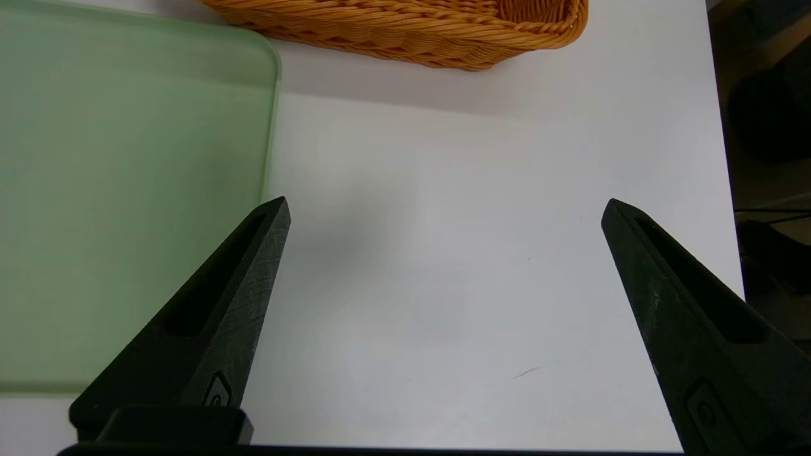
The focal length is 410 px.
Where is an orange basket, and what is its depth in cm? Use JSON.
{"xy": [419, 31], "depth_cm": 26.0}
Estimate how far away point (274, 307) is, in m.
0.286
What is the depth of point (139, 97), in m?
0.301
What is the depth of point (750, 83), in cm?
136.7
